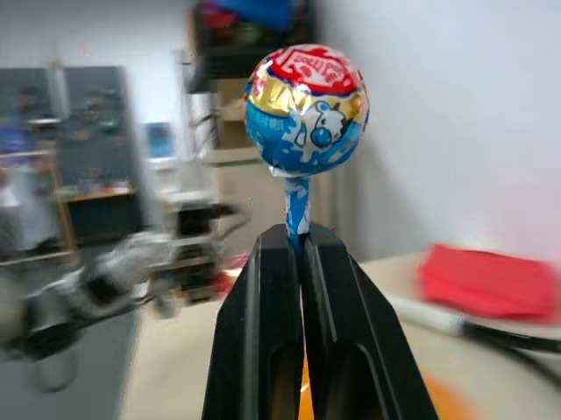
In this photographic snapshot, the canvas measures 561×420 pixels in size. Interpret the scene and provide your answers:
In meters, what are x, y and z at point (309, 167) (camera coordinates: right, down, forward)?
(0.009, -0.010, 0.086)

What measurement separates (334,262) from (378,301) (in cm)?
1.3

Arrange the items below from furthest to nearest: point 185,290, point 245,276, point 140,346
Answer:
point 140,346, point 185,290, point 245,276

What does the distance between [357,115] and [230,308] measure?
55 millimetres

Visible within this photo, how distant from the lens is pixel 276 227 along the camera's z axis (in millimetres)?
94

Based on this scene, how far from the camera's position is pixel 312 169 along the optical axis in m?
0.09

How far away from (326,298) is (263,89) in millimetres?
53

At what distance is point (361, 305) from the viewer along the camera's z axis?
6.4 cm

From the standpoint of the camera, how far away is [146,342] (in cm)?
53.9

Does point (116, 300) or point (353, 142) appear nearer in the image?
point (353, 142)

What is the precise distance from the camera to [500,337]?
1.537 feet

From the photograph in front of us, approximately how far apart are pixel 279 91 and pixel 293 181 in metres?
0.02

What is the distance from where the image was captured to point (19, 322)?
36.0 centimetres

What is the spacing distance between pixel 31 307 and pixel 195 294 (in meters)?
0.19

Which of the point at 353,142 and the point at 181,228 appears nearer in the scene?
the point at 353,142

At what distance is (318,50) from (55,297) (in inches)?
16.47

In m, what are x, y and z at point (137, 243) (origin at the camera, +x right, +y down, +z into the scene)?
(-0.167, 0.046, 0.421)

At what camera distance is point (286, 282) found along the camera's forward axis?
67 mm

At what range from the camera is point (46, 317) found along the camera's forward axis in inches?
14.75

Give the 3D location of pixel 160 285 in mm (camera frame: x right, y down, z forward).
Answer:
(-114, 81, 347)

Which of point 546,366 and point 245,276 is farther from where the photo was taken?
point 546,366

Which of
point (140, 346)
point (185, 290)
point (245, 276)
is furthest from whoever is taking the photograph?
point (140, 346)

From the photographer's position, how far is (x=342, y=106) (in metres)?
0.08
